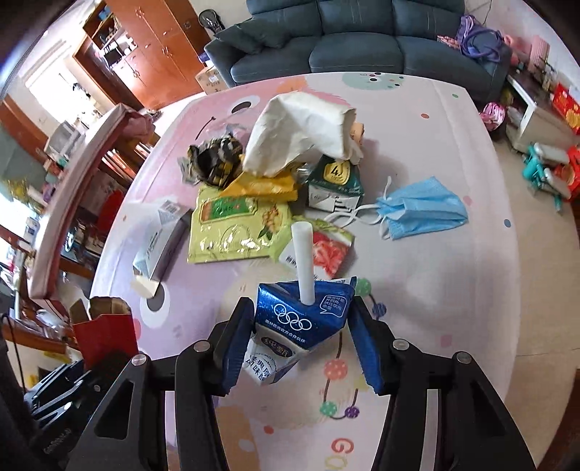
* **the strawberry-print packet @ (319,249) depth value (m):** 0.203
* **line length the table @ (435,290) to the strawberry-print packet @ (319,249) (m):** 0.120
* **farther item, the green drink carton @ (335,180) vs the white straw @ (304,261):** green drink carton
